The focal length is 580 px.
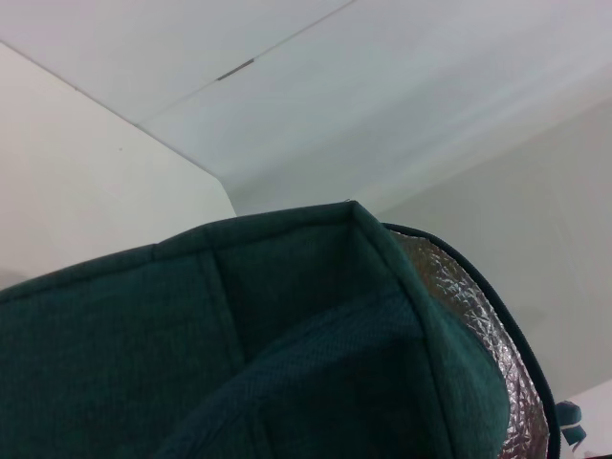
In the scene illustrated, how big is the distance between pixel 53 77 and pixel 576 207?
1.175m

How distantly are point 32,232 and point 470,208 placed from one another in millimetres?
1179

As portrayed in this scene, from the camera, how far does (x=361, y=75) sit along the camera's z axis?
0.717m

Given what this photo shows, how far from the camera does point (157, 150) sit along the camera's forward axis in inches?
25.44

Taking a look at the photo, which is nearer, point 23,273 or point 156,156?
point 23,273

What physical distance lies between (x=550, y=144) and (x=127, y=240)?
3.719 feet

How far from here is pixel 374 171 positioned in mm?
1135

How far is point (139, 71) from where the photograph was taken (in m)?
0.527

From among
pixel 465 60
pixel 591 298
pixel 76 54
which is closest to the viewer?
pixel 76 54

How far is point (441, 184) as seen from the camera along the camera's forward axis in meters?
1.419

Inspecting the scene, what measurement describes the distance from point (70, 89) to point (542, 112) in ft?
3.309

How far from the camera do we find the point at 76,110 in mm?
498

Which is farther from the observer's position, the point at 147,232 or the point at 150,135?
the point at 150,135

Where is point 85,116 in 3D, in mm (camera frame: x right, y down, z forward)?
(-187, -101, 512)

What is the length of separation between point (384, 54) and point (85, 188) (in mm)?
397

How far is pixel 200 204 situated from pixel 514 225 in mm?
892

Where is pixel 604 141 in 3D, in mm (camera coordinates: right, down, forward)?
(675, -202, 1304)

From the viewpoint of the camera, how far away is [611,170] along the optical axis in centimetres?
129.7

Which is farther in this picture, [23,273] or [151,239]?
[151,239]

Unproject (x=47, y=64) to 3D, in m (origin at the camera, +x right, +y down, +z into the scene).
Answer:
(-0.201, -0.134, 0.469)

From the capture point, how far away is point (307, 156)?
912 millimetres

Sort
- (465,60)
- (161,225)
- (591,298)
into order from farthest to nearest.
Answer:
1. (591,298)
2. (465,60)
3. (161,225)

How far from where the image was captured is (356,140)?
92.8cm
